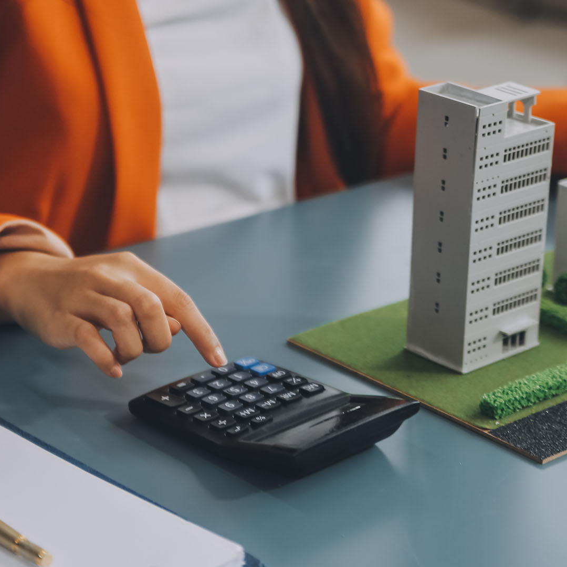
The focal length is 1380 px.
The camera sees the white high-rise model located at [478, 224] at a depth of 86.4 cm.
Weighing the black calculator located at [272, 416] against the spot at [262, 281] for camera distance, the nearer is the black calculator located at [272, 416].
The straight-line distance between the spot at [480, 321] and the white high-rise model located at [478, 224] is 7.0 cm.
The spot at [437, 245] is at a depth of 88.6 cm.
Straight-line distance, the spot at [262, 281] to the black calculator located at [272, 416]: 24.8 cm.
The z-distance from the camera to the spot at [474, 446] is 83.6 cm.
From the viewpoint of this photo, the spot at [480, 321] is 89.7 cm away.
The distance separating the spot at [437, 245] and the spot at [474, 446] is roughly 13.4 cm.
